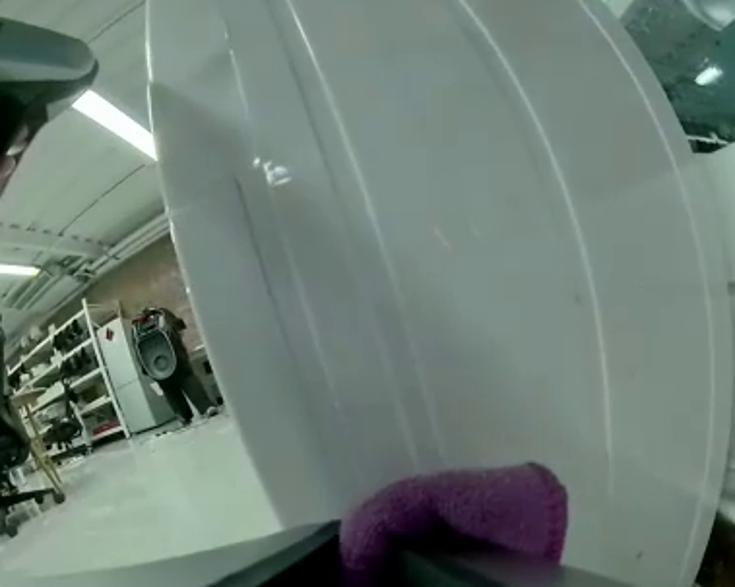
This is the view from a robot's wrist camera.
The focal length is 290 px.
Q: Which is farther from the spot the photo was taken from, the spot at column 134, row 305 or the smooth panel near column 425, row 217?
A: The spot at column 134, row 305.
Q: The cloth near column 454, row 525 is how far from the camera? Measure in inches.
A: ~2.7 in.
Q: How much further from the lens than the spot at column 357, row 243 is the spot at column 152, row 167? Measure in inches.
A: ~104.5 in.
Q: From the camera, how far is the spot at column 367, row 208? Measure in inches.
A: ~4.6 in.
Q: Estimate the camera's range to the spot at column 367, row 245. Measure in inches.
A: ~4.6 in.
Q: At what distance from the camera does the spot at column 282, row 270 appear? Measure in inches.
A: ~4.5 in.
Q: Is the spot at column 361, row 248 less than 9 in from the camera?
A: Yes.
